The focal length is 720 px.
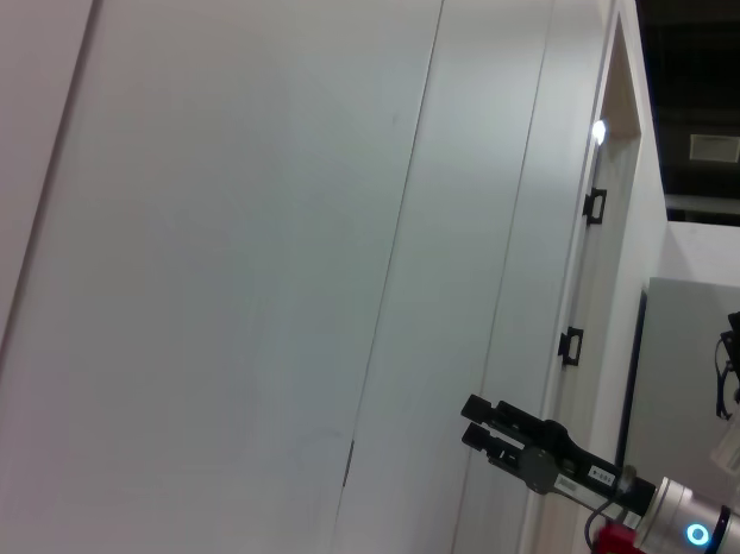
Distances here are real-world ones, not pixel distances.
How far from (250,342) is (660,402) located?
183.8cm

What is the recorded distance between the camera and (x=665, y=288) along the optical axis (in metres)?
2.156

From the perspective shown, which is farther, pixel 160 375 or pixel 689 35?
pixel 689 35

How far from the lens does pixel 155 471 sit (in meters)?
0.468

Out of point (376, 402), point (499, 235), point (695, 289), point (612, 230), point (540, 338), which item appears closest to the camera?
point (376, 402)

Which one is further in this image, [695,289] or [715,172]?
[715,172]

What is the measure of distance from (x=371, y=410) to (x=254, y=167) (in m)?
0.332

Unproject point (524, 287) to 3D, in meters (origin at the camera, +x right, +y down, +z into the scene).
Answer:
(0.250, 0.016, 1.177)

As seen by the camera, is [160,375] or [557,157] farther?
[557,157]

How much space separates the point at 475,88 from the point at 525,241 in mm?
352

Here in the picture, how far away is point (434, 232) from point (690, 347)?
155.6 cm

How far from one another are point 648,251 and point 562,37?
1.108 metres

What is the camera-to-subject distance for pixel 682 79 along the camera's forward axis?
161.58 inches

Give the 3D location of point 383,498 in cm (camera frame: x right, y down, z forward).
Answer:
(1.5, 25.0, 81.6)

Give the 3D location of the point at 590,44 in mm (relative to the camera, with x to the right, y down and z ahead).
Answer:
(383, -405, 1275)

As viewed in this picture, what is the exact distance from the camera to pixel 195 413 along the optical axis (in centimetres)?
49.3

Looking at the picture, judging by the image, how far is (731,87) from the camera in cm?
406.6

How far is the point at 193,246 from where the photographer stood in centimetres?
46.5

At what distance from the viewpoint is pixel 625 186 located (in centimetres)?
170.0

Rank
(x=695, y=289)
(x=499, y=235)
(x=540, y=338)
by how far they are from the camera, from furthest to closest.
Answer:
(x=695, y=289) → (x=540, y=338) → (x=499, y=235)

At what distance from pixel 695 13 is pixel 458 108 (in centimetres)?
347.3

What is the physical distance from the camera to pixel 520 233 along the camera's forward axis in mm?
1106

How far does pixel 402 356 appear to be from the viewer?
0.795 meters
